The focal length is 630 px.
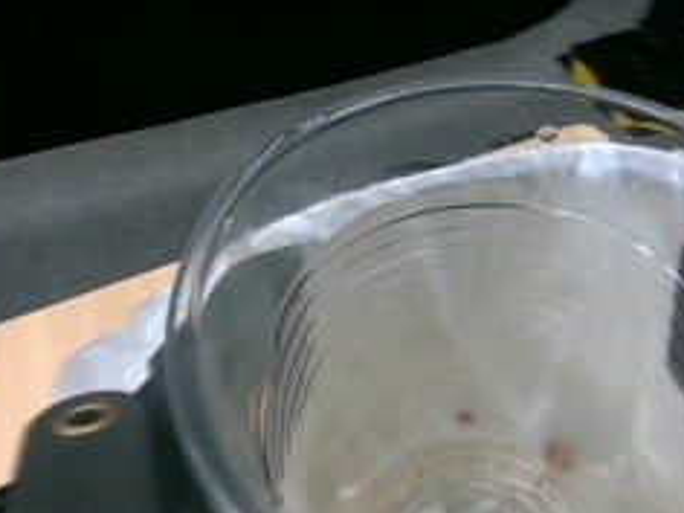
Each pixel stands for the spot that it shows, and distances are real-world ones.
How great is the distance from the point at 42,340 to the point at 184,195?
35.96 inches

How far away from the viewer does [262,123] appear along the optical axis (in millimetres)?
1449

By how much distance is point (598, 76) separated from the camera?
1.438 m

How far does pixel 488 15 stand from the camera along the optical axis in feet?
4.760

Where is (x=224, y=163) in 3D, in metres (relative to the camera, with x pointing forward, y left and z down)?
(1.394, 0.244, -0.199)

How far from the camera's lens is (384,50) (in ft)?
4.640

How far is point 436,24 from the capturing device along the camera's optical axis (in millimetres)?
1412

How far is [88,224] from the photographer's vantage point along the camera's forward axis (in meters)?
1.318

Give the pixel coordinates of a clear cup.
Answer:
[531, 346]

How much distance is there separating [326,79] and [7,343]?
3.524ft

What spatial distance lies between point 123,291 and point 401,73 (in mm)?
1135

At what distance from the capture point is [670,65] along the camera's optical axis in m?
1.439

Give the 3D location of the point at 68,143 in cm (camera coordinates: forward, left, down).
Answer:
(130.5, 52.4, -22.1)

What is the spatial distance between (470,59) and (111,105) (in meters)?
0.806

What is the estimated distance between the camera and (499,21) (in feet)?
4.876
